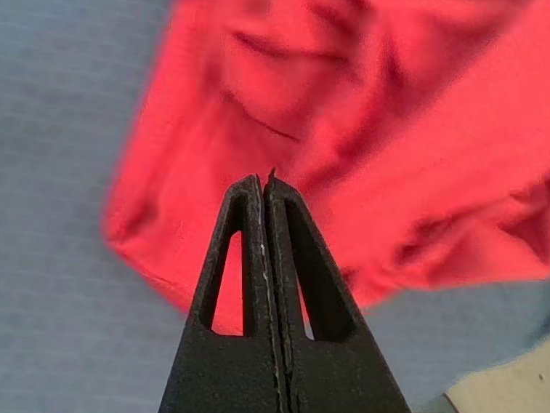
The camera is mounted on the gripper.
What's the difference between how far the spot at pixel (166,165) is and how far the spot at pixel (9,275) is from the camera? Around 29mm
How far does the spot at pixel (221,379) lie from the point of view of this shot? Around 74mm
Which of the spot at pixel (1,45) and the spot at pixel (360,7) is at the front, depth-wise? The spot at pixel (1,45)
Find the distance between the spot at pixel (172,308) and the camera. Around 187mm
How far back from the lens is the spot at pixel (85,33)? Around 188mm
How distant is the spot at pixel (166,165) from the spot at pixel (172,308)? Around 59mm
